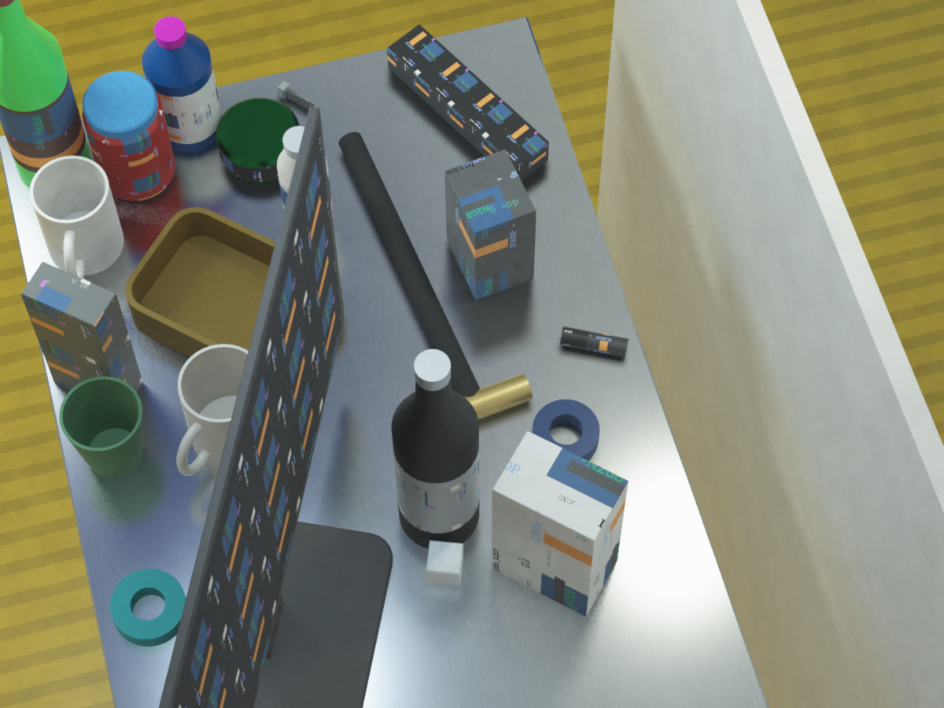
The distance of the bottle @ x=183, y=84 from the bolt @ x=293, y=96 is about 0.15 meters.
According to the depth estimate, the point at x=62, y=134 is 2.18 meters from the camera.
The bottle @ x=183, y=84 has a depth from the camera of 2.18 meters.
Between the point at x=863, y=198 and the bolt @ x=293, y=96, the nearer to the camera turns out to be the bolt @ x=293, y=96.
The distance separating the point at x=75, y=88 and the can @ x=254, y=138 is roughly 1.14 meters.
